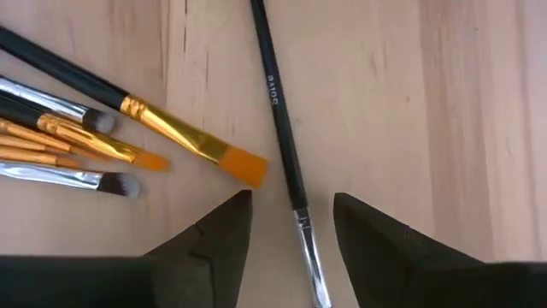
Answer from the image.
### Please state the horizontal and vertical adjustment that aligns the gripper's axis with the silver ferrule at pixel x=309, y=248.
0.5 cm right, 1.8 cm down

